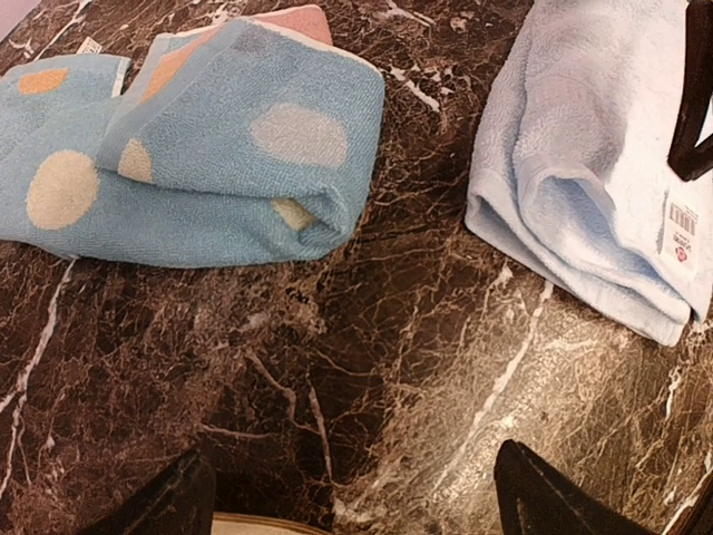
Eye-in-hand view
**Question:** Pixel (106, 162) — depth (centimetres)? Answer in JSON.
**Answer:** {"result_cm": 15.0}

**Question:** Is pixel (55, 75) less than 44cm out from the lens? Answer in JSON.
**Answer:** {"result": true}

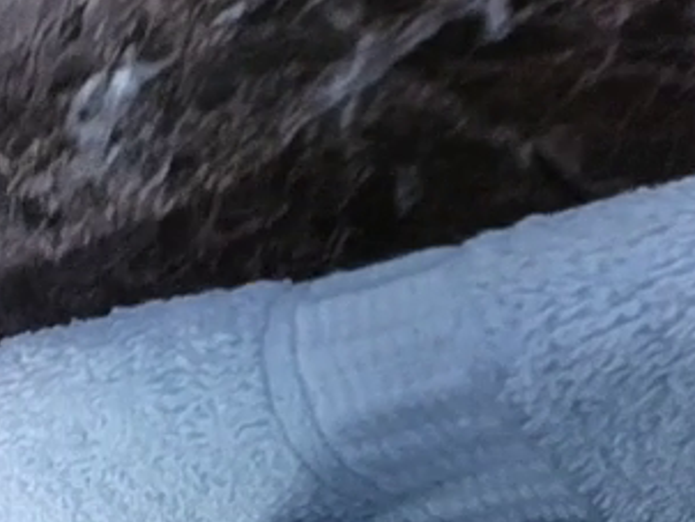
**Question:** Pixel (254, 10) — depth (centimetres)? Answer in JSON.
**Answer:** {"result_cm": 9.9}

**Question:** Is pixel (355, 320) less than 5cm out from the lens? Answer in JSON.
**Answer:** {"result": false}

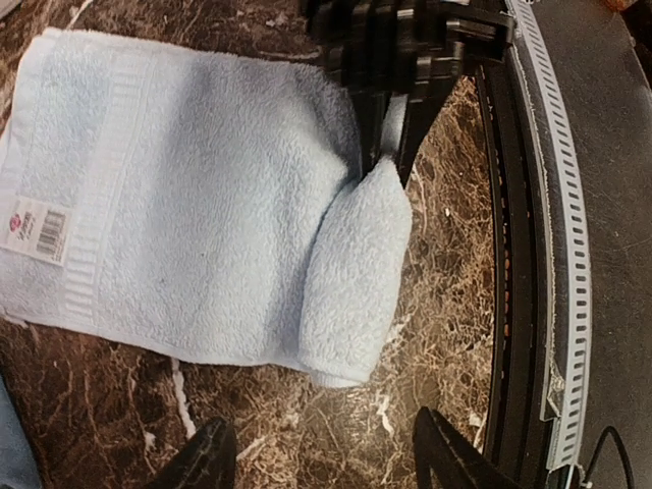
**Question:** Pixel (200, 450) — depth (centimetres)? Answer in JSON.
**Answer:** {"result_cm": 6.7}

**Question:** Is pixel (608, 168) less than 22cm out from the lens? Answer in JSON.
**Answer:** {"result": false}

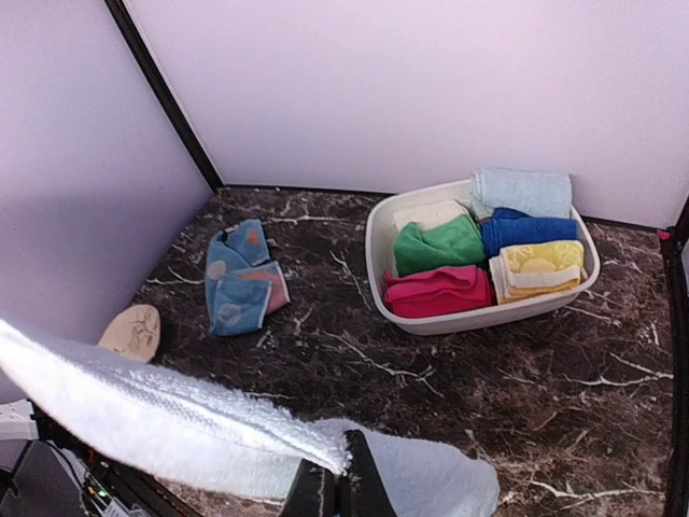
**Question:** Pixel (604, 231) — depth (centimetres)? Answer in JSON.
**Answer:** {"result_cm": 56.3}

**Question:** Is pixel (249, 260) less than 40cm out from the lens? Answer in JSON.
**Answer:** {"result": false}

